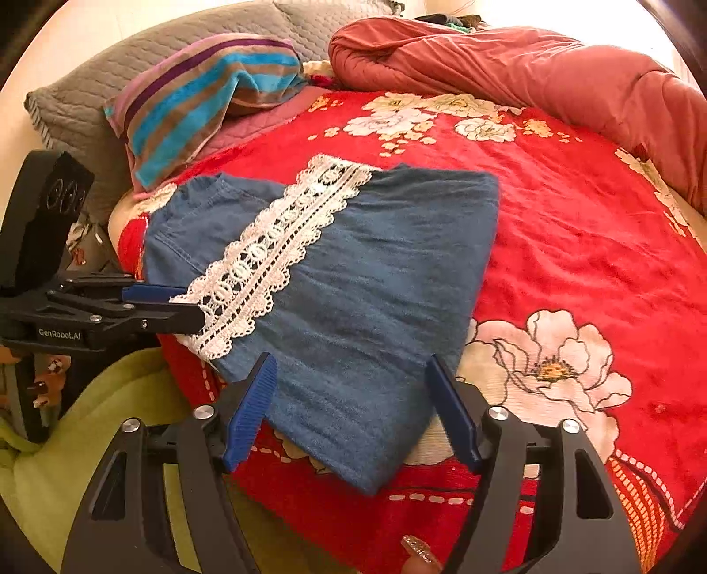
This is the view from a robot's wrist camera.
From the viewpoint of this photo, pixel (378, 370) is 0.126 meters away.
From the viewpoint of this photo, pixel (423, 153) is 0.304 meters away.
From the viewpoint of this photo, pixel (278, 202) is 0.215 meters away.
From the viewpoint of this photo, pixel (315, 333) is 0.147 meters away.
